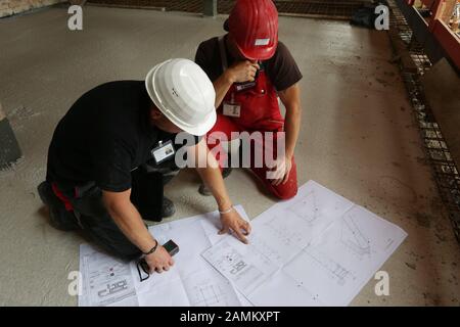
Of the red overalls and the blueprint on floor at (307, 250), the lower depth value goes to the blueprint on floor.
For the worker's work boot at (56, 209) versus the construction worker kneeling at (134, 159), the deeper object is the worker's work boot.
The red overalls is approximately 0.4 metres in width.
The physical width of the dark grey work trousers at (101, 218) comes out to 0.3 metres.
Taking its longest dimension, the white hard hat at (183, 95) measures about 0.3 metres.
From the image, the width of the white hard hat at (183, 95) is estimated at 0.2 metres.
